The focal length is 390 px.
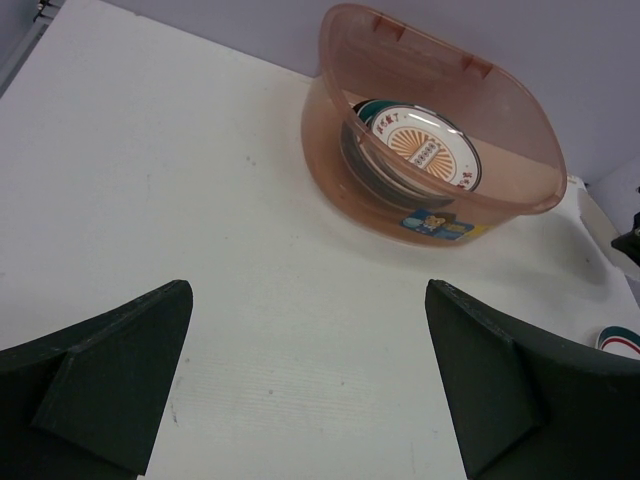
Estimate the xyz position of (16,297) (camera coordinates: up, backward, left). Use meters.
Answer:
(-0.048, -0.356, 0.283)

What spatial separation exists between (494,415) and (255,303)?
373mm

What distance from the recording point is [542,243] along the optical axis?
2.352 ft

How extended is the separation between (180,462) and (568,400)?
368 mm

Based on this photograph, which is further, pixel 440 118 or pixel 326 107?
pixel 440 118

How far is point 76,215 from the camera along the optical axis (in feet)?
1.362

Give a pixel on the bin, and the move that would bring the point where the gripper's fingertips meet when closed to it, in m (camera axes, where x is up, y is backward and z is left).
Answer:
[335, 161], offset (0.132, -0.390, -0.023)

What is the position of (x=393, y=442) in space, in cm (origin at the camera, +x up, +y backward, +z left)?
(-21.7, -42.7, -7.8)

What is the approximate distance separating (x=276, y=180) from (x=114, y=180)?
20.2 cm

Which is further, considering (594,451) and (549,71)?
(549,71)

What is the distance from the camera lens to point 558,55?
663 mm

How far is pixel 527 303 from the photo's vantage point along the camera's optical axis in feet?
2.037

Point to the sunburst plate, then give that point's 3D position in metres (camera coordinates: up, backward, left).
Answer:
[429,150], at (0.153, -0.631, -0.173)

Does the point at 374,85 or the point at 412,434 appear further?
the point at 374,85

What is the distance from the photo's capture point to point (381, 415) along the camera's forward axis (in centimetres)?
43.7

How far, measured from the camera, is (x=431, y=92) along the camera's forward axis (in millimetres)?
715

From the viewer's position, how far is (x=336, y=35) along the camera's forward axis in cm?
57.1

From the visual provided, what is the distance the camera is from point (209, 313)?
0.419 m

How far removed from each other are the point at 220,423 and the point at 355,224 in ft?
1.024
